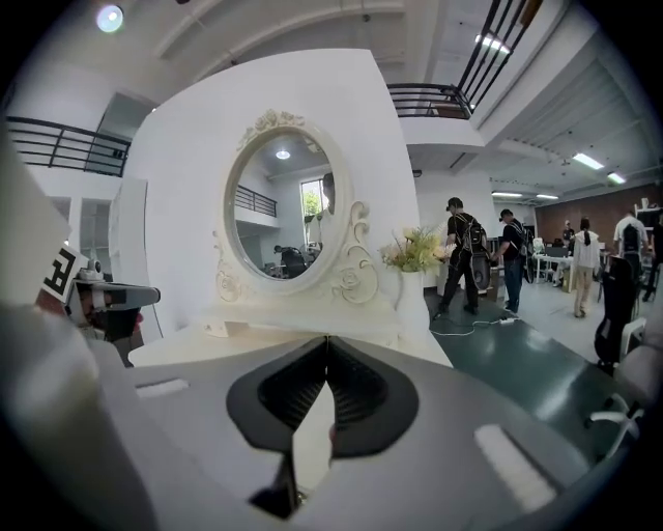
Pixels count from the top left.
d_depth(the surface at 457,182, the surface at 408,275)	198 centimeters.
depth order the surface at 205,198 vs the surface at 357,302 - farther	The surface at 205,198.
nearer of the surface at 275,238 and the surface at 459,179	The surface at 275,238.
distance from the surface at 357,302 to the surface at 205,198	78 centimeters.
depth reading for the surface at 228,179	55 centimeters.
